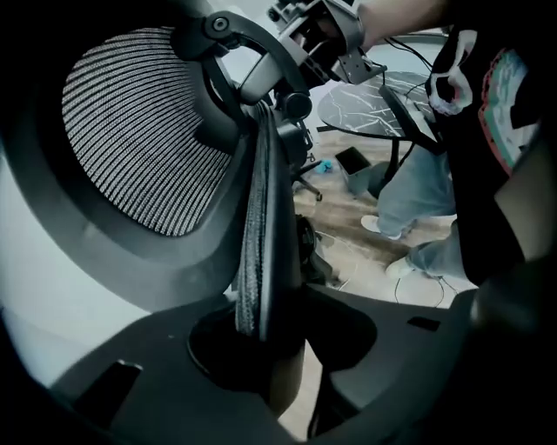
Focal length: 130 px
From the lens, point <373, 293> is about 677 mm away.
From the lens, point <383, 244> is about 763 mm away.
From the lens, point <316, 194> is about 1206 mm away.
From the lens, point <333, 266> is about 883 mm away.
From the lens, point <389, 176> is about 820 mm away.
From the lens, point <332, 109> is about 492 mm away.
